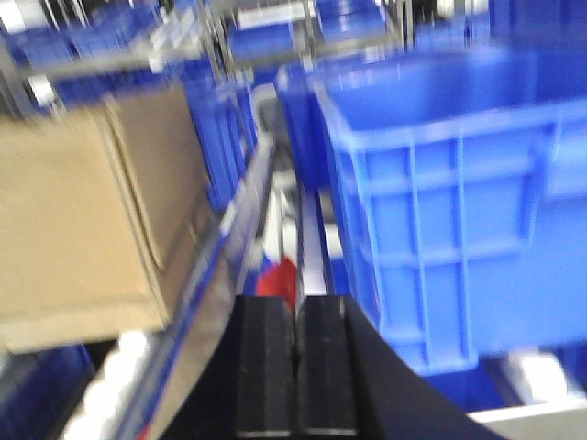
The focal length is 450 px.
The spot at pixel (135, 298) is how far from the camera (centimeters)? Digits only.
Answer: 39.7
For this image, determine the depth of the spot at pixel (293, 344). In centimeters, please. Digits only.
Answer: 9.1
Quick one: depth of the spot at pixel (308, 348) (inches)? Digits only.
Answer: 3.5
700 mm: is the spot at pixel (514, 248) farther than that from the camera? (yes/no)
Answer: No.
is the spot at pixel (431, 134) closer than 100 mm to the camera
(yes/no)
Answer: No.
